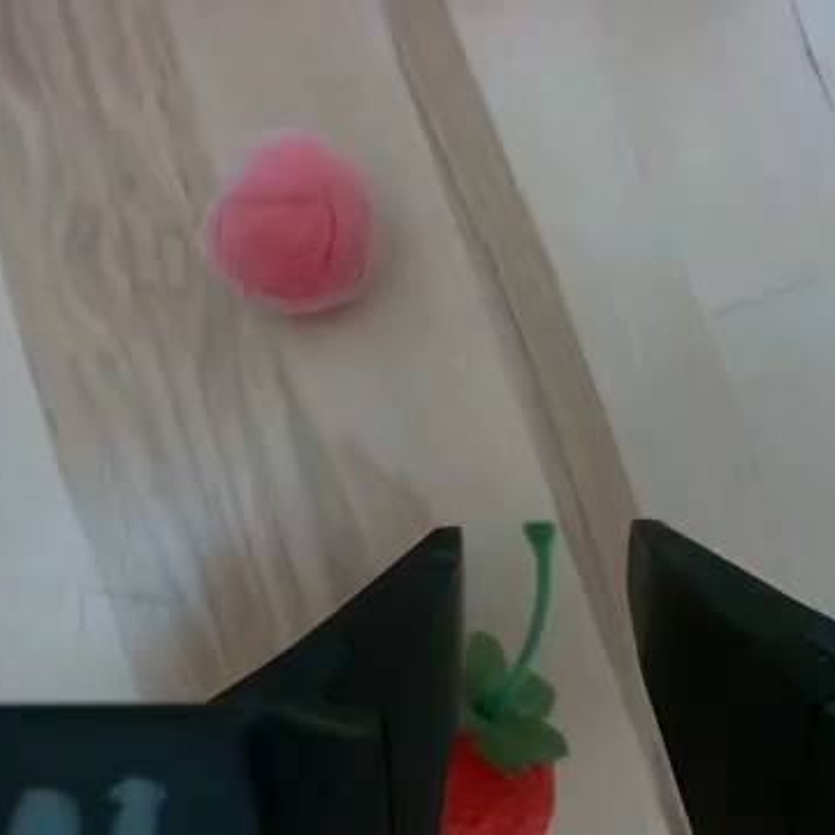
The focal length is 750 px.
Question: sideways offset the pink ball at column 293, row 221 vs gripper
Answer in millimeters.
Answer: left by 42 mm

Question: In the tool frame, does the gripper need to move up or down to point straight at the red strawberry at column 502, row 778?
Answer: down

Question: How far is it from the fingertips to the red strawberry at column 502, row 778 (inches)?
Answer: ~2.1 in

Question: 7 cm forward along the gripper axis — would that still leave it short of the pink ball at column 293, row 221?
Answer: no

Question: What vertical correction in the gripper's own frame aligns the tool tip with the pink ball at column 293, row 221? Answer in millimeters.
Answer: up by 44 mm

